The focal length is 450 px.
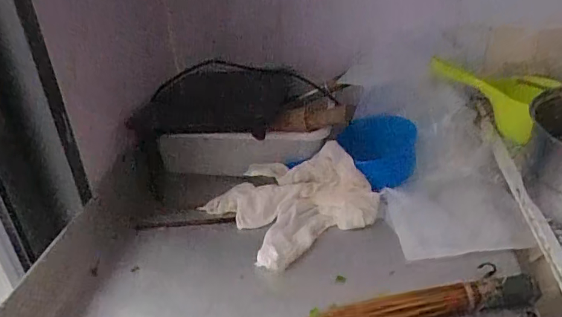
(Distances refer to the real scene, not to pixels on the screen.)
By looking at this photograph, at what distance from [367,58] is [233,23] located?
403 mm

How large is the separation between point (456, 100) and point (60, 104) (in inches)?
31.88

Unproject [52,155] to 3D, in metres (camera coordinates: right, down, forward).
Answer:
(-0.384, -0.005, 0.747)

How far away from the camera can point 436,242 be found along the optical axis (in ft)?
2.641

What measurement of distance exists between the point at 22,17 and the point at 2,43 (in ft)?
0.166

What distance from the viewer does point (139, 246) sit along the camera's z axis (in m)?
0.803

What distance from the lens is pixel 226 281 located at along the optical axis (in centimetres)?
72.7

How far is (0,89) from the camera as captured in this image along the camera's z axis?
67.0 centimetres

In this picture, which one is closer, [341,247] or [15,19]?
[15,19]

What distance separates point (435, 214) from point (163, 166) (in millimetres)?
587

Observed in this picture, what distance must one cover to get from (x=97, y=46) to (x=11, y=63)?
0.139m

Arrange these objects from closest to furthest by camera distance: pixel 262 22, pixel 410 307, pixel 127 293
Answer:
pixel 410 307 → pixel 127 293 → pixel 262 22

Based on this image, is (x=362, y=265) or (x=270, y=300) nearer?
(x=270, y=300)

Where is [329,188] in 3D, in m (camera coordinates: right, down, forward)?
(0.095, 0.058, 0.875)

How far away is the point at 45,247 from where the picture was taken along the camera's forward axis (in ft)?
2.526

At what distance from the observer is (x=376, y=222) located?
2.692ft

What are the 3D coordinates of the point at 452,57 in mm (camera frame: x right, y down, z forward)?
(375, -220, 982)

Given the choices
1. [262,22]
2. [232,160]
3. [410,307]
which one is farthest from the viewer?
[232,160]

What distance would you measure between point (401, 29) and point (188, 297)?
2.559 feet

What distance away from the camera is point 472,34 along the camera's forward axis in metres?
0.990

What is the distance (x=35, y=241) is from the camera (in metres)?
0.763

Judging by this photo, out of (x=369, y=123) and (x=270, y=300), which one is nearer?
(x=270, y=300)

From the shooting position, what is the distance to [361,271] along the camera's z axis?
726 mm
